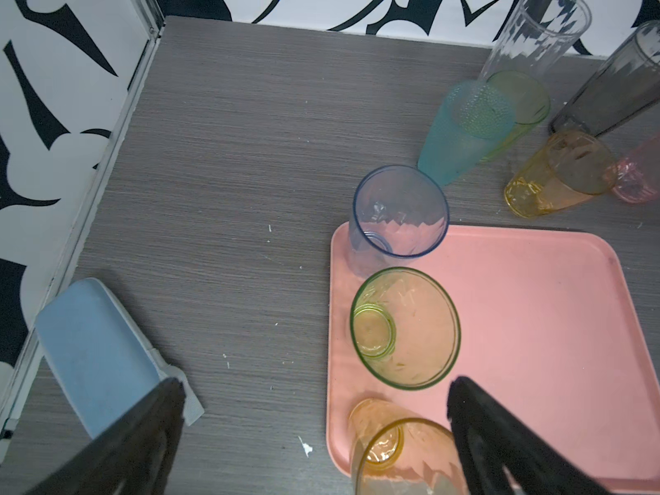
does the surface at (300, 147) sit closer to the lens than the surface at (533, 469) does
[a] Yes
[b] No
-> b
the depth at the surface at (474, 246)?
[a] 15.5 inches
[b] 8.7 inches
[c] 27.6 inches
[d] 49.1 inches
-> a
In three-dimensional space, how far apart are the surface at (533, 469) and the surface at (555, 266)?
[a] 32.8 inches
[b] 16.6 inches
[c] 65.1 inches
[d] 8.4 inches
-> b
